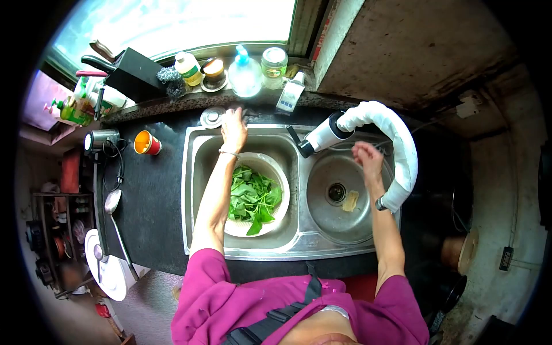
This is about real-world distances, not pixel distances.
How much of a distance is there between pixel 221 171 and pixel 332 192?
518mm

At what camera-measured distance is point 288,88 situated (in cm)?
44.0

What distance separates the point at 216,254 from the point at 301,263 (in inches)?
12.54

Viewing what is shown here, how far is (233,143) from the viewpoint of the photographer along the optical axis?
1.343 feet

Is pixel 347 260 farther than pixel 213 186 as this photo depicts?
Yes

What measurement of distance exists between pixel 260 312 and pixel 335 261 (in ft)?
1.214

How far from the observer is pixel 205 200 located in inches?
13.90

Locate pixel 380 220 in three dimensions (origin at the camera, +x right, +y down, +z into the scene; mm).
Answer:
(238, 91, 384)

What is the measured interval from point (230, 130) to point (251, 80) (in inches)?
5.82

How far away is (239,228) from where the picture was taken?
60.1 cm

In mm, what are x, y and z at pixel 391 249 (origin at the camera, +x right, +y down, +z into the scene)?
(255, 156, 342)

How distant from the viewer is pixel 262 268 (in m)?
0.495

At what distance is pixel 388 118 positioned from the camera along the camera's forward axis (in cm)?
18.7

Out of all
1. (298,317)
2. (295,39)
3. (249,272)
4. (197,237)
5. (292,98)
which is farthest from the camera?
(249,272)

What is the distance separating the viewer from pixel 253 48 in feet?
1.332

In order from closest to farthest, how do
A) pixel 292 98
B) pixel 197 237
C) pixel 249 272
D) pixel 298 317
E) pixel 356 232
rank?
pixel 298 317, pixel 197 237, pixel 292 98, pixel 249 272, pixel 356 232

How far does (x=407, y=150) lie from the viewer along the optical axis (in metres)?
0.174

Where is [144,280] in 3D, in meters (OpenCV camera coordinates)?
(-1.453, 1.002, 1.169)

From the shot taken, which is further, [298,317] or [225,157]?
[225,157]

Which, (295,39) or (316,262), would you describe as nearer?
(295,39)

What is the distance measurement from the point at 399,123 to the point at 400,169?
60mm

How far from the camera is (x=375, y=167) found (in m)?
0.396

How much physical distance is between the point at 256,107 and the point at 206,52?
0.247 metres
